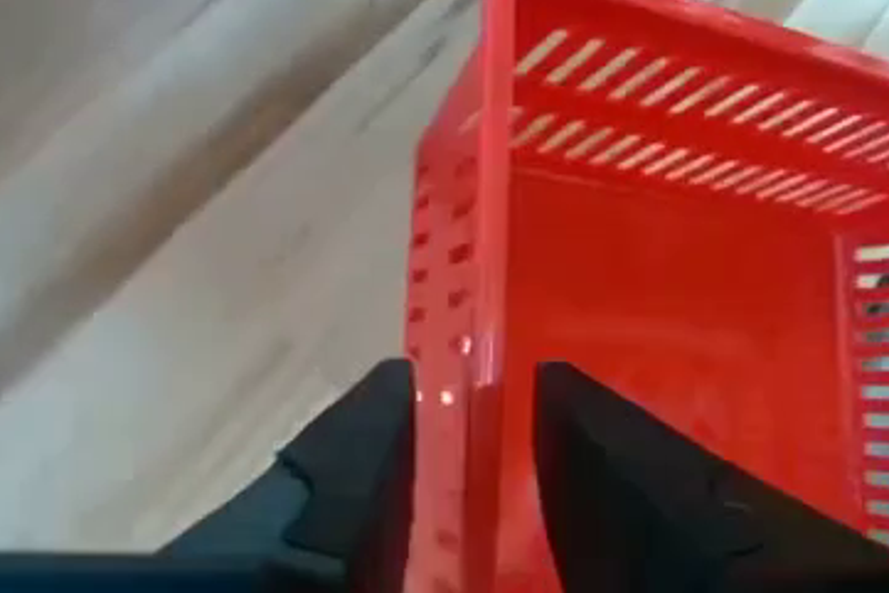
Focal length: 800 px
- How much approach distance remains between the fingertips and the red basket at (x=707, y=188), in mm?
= 102
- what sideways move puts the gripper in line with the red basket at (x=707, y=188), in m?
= right by 0.065
